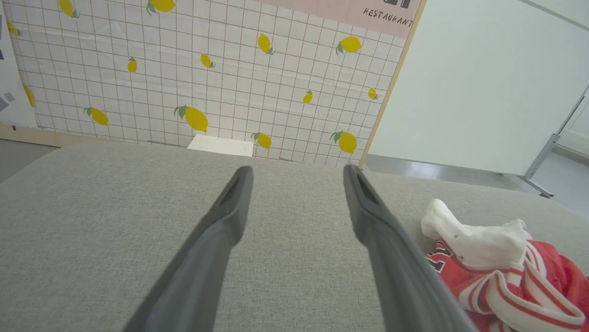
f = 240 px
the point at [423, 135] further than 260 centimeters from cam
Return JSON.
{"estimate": false}
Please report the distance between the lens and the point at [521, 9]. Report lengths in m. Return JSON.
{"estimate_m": 0.937}
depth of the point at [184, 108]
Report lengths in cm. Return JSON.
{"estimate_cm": 83.4}
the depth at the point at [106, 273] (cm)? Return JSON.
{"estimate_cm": 19.3}
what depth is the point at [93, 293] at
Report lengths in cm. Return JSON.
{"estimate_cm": 17.8}
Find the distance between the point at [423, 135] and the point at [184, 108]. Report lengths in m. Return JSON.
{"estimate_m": 1.130}
